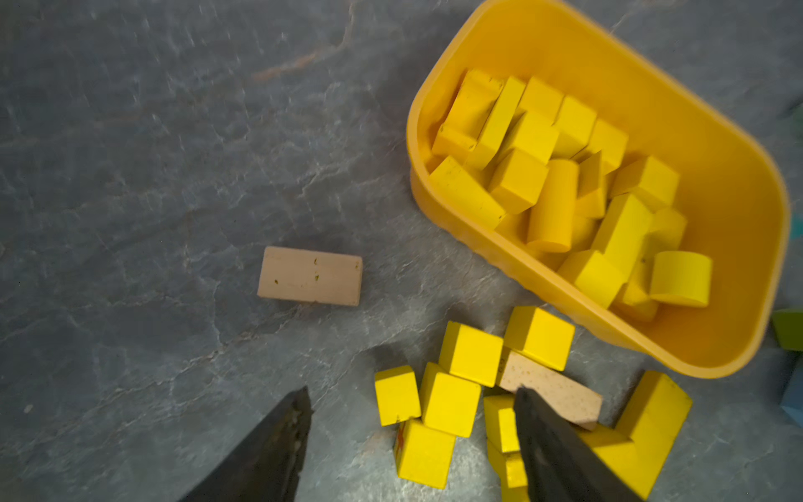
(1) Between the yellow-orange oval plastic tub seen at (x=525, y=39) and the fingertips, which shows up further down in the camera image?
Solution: the fingertips
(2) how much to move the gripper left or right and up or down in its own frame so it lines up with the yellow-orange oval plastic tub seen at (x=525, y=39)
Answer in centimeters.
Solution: 8.8 cm right, then 12.2 cm up
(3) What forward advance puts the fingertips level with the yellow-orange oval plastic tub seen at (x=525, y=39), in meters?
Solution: 0.186 m
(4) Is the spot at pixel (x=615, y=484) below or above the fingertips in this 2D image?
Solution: below
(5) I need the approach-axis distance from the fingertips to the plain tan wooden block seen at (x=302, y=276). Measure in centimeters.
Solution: 8.5 cm
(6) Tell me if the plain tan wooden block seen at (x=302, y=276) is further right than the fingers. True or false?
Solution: false
